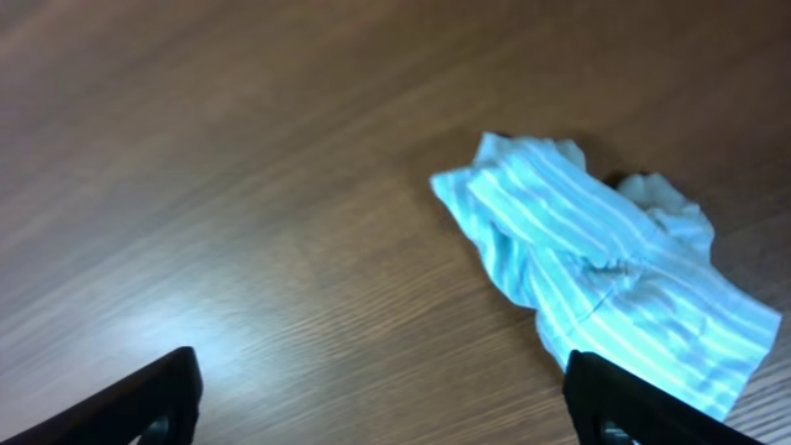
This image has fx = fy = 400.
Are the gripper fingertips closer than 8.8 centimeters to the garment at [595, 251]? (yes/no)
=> no
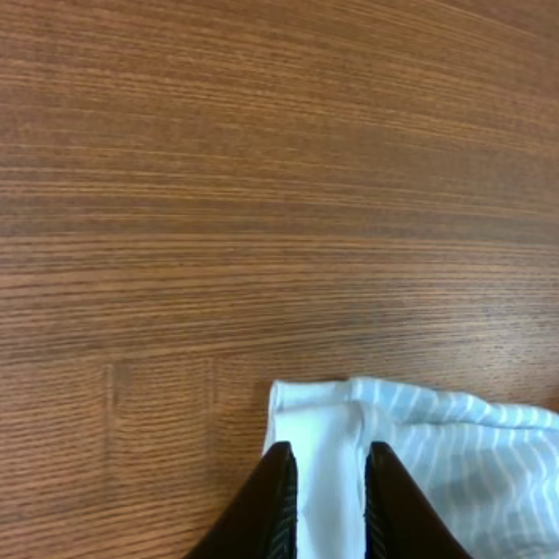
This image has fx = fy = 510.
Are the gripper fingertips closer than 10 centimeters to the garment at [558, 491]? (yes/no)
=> no
